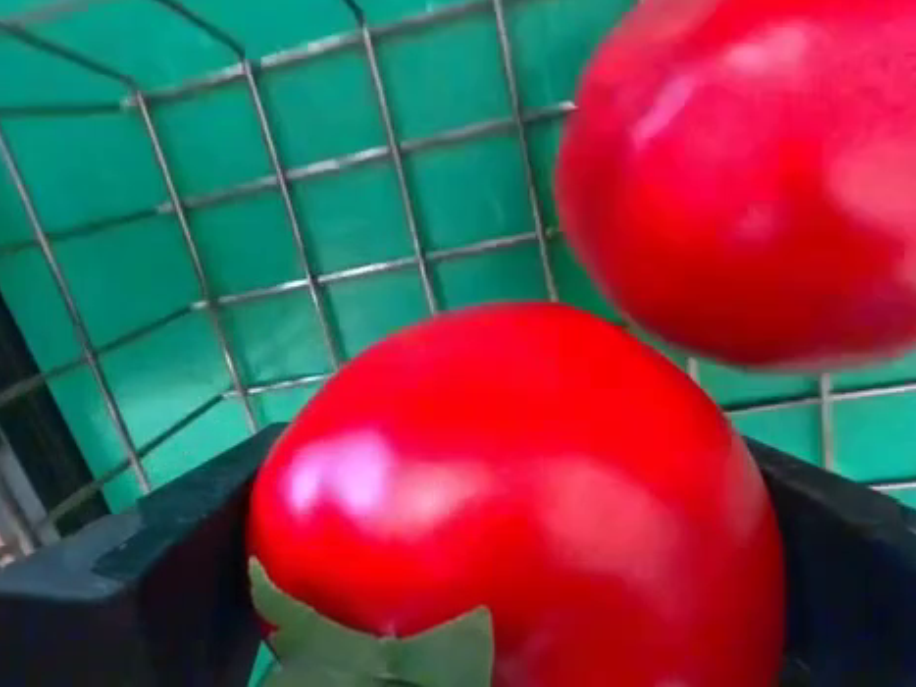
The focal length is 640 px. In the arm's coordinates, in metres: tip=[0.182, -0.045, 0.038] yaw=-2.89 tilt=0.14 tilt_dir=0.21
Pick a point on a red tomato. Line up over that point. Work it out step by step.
Red tomato: at (514, 501)
Spot straight below the gripper: (497, 450)
Gap right in the image: about 0.004 m
Gap up in the image: about 0.020 m, after correcting for the viewing angle (in raw pixels, the point is below the landing spot)
Image right, in the arm's axes = (cos(yaw), sin(yaw)) = (cos(-2.89), sin(-2.89)) = (-0.969, -0.249)
Image up, in the arm's axes = (-sin(yaw), cos(yaw)) = (0.249, -0.969)
Move = gap right * image right + gap up * image up = 0.004 * (-0.969, -0.249) + 0.020 * (0.249, -0.969) = (0.001, -0.020) m
Target = tip + move = (0.182, -0.045) + (0.001, -0.020) = (0.183, -0.065) m
Distance to move = sqrt(0.001^2 + (-0.020)^2) = 0.02002 m
Lined up before moving (within 0.02 m)? 0.02002 >= 0.02, so no
